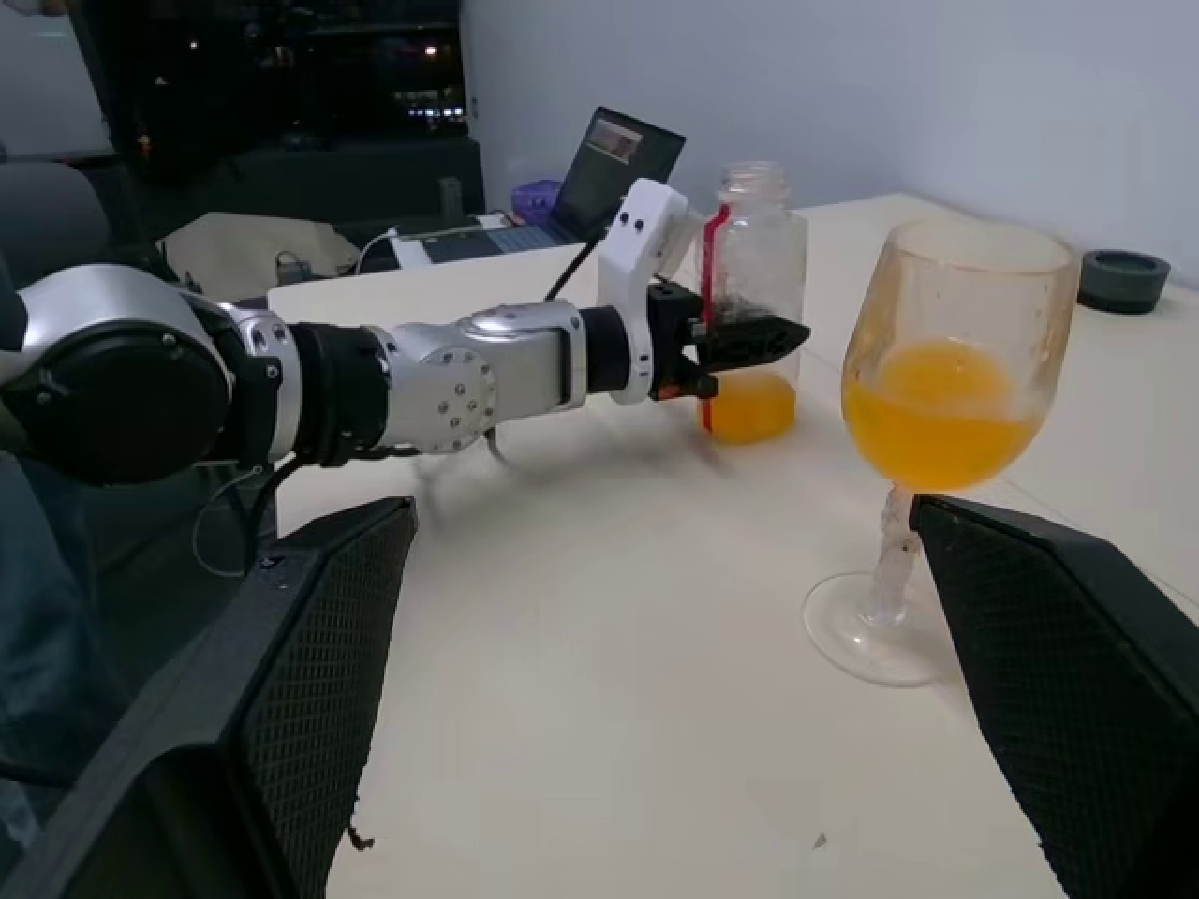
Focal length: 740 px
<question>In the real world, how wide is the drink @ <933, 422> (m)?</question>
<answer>0.049</answer>
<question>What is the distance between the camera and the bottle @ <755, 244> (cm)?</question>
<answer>38.8</answer>
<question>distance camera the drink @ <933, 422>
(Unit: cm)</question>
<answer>22.2</answer>
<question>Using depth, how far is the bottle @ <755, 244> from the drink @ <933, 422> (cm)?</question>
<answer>19.4</answer>
